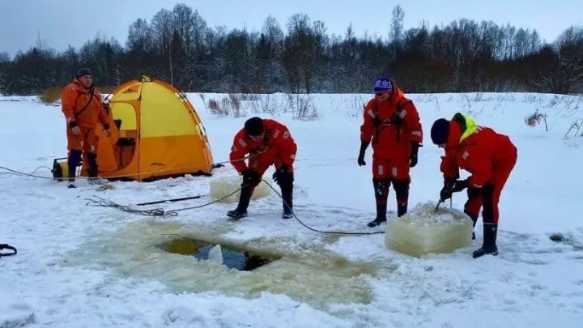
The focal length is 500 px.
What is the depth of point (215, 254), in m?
4.496
